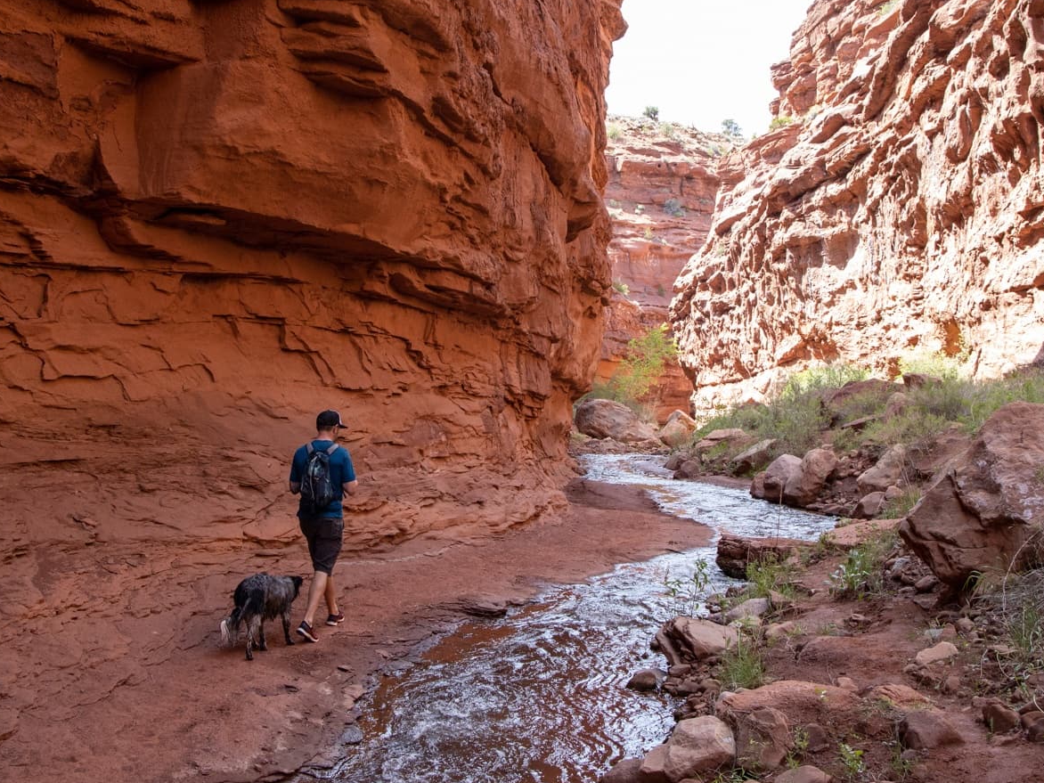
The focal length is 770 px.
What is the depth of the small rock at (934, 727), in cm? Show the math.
Endpoints: (898, 736), (957, 727)
True size ≈ 26.8 cm
Size in pixels = √((957 - 898)² + (736 - 727)²) = 60 px
Distance = focal length × true size / size in pixels = 770 × 26.8 / 60 = 343.9 cm
